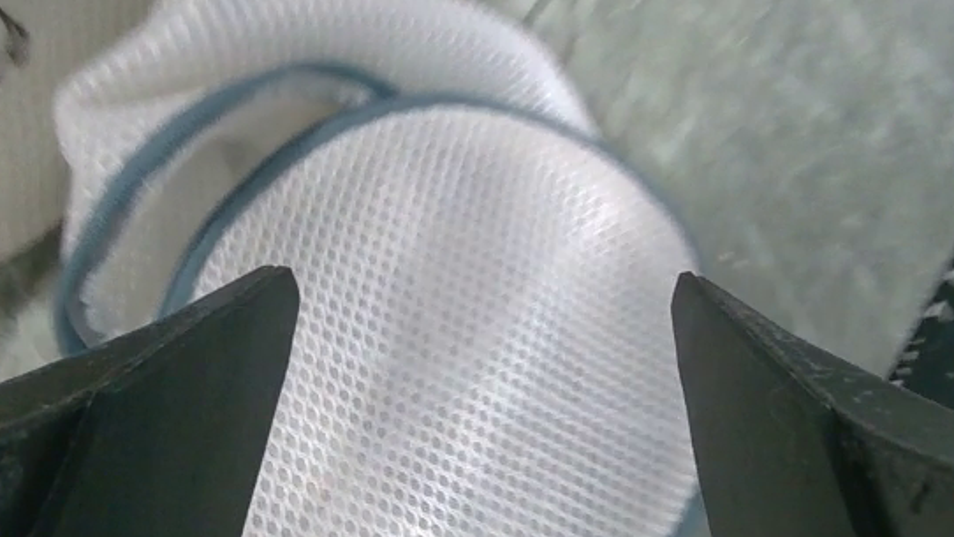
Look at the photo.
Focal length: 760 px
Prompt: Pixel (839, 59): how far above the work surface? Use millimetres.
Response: 0

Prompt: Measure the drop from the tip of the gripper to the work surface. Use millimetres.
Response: 113

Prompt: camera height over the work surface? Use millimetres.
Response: 260

